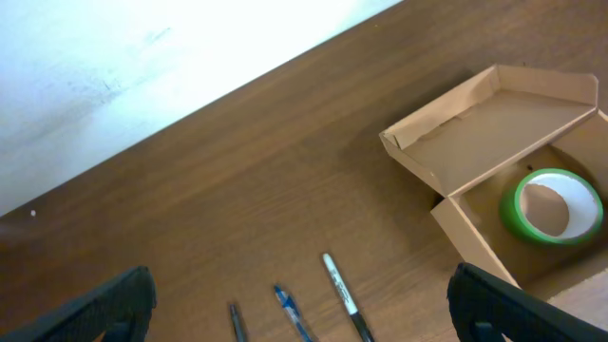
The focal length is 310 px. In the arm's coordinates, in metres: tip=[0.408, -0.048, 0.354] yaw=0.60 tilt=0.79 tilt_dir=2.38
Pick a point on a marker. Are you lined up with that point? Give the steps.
Marker: at (351, 308)
Where the gripper would land, going straight down: (358, 273)
Error right in the picture: about -0.011 m
Error up in the picture: about -0.045 m
Picture right, in the arm's axes = (cos(yaw), sin(yaw)) = (cos(0.60), sin(0.60)) = (0.825, 0.565)
Picture up, in the arm's axes = (-sin(yaw), cos(yaw)) = (-0.565, 0.825)
Move = error right * picture right + error up * picture up = -0.011 * (0.825, 0.565) + (-0.045) * (-0.565, 0.825) = (0.016, -0.043) m
New position = tip + move = (0.408, -0.048) + (0.016, -0.043) = (0.424, -0.091) m
Length of the move = sqrt(0.016^2 + (-0.043)^2) = 0.046 m
Lined up (within 0.02 m)? 0.046 >= 0.02, so no
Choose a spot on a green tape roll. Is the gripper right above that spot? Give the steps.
Green tape roll: at (571, 196)
Where the gripper would land, going straight down: (358, 273)
Error right in the picture: about 0.272 m
Error up in the picture: about 0.095 m
Picture right, in the arm's axes = (cos(yaw), sin(yaw)) = (cos(0.60), sin(0.60)) = (0.825, 0.565)
Picture up, in the arm's axes = (-sin(yaw), cos(yaw)) = (-0.565, 0.825)
Move = error right * picture right + error up * picture up = 0.272 * (0.825, 0.565) + 0.095 * (-0.565, 0.825) = (0.171, 0.232) m
New position = tip + move = (0.408, -0.048) + (0.171, 0.232) = (0.579, 0.184) m
Length of the move = sqrt(0.171^2 + 0.232^2) = 0.288 m
Lined up (within 0.02 m)? 0.288 >= 0.02, so no
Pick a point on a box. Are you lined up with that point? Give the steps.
Box: at (518, 123)
Where the gripper would land, going straight down: (358, 273)
Error right in the picture: about 0.205 m
Error up in the picture: about 0.176 m
Picture right, in the arm's axes = (cos(yaw), sin(yaw)) = (cos(0.60), sin(0.60)) = (0.825, 0.565)
Picture up, in the arm's axes = (-sin(yaw), cos(yaw)) = (-0.565, 0.825)
Move = error right * picture right + error up * picture up = 0.205 * (0.825, 0.565) + 0.176 * (-0.565, 0.825) = (0.070, 0.261) m
New position = tip + move = (0.408, -0.048) + (0.070, 0.261) = (0.478, 0.213) m
Length of the move = sqrt(0.070^2 + 0.261^2) = 0.270 m
Lined up (within 0.02 m)? 0.270 >= 0.02, so no
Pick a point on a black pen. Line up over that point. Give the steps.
Black pen: at (233, 308)
Where the gripper would land, going straight down: (358, 273)
Error right in the picture: about -0.184 m
Error up in the picture: about -0.050 m
Picture right, in the arm's axes = (cos(yaw), sin(yaw)) = (cos(0.60), sin(0.60)) = (0.825, 0.565)
Picture up, in the arm's axes = (-sin(yaw), cos(yaw)) = (-0.565, 0.825)
Move = error right * picture right + error up * picture up = -0.184 * (0.825, 0.565) + (-0.050) * (-0.565, 0.825) = (-0.124, -0.145) m
New position = tip + move = (0.408, -0.048) + (-0.124, -0.145) = (0.284, -0.193) m
Length of the move = sqrt((-0.124)^2 + (-0.145)^2) = 0.191 m
Lined up before moving (within 0.02 m)? 0.191 >= 0.02, so no
